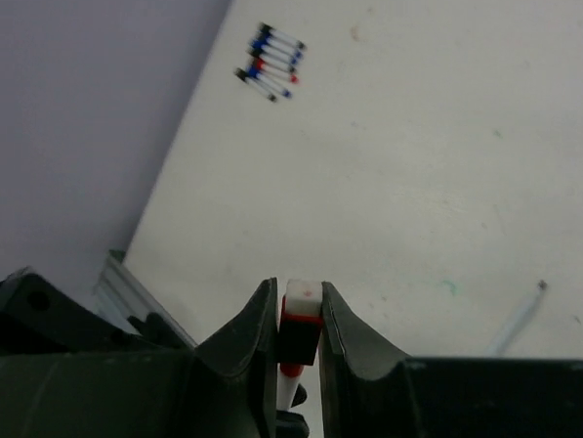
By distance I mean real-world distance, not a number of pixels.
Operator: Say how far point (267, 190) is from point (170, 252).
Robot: Around 216 millimetres
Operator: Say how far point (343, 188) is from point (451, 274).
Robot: Around 155 millimetres
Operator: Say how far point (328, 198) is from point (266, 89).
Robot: Around 216 millimetres
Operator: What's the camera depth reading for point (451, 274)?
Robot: Around 343 millimetres
